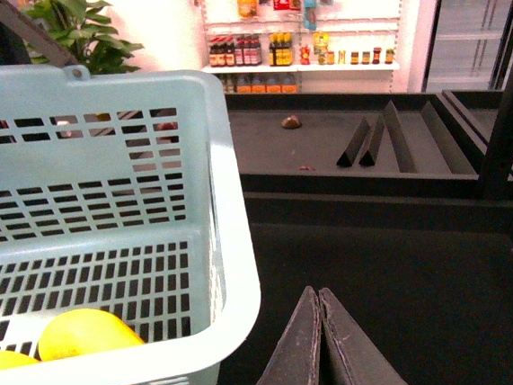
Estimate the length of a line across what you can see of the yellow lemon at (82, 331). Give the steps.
Physical size ≈ 7.2 cm
Edges: (39, 339), (125, 324)
Size in the image = √((125 − 39)² + (339 − 324)²) = 87 px
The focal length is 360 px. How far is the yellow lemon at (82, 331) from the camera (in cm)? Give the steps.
Distance = focal length × physical size / size in the image = 360 × 7.2 / 87 = 29.8 cm
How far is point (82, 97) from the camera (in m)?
0.325
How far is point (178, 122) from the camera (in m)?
0.359
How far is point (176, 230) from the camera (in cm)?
44.4
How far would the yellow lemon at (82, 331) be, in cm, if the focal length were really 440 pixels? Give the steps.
Distance = focal length × physical size / size in the image = 440 × 7.2 / 87 = 36.4 cm
